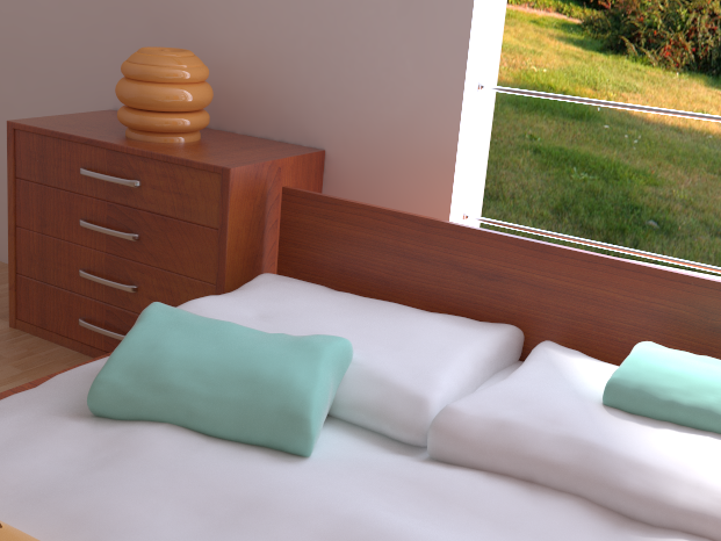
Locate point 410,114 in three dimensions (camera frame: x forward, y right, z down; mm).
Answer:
(2633, 126, -398)

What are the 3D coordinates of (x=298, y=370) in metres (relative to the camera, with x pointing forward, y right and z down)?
(1.80, -0.11, 0.18)

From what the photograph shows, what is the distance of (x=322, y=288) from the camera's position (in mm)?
2396

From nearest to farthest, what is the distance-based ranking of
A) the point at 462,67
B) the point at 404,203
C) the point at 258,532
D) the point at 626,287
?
1. the point at 258,532
2. the point at 626,287
3. the point at 462,67
4. the point at 404,203

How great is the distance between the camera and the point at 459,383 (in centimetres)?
198

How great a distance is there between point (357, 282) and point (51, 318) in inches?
38.4

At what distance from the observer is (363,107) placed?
270cm

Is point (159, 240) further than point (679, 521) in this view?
Yes

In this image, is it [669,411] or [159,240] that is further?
[159,240]

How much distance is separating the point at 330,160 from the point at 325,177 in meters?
0.05

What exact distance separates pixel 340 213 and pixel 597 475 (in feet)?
3.44

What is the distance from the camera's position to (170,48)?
278 centimetres

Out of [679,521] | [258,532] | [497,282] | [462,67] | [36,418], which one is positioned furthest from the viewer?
[462,67]

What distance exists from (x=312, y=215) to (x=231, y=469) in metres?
1.02

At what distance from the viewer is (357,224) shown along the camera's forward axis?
2484 millimetres

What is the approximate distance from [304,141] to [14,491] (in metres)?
1.50

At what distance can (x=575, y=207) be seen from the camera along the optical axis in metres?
4.56

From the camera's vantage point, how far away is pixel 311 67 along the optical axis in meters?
2.76

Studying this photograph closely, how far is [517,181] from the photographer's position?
15.1 feet

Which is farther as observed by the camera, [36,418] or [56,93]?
[56,93]

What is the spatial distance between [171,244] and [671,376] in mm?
1310

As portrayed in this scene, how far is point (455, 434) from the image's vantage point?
1751 millimetres

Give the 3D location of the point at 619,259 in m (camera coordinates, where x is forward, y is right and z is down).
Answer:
(2.17, 0.53, -0.02)
